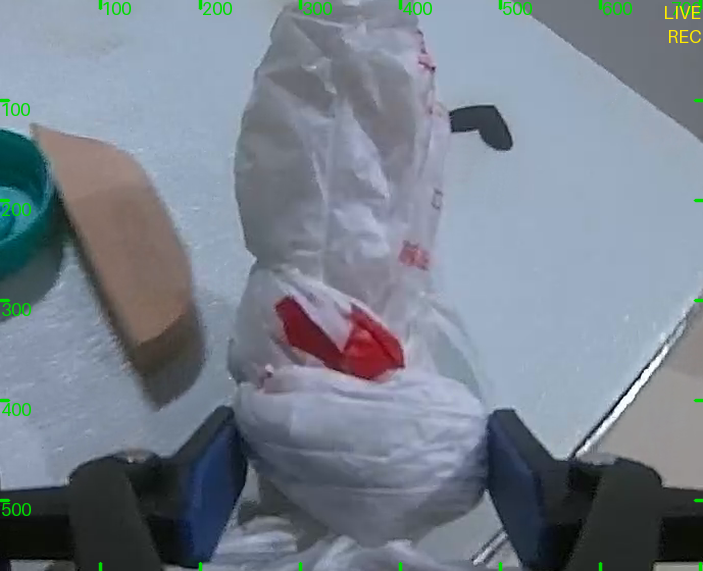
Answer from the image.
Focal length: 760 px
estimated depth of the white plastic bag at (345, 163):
13.7 cm
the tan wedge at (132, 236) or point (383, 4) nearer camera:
Point (383, 4)
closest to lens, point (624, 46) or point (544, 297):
Point (544, 297)
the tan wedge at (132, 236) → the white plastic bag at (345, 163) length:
8.6 cm
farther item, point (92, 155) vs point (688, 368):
Point (688, 368)
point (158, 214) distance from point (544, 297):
11.8 cm
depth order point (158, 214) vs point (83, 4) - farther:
Point (83, 4)
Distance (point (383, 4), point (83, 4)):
19.8 cm
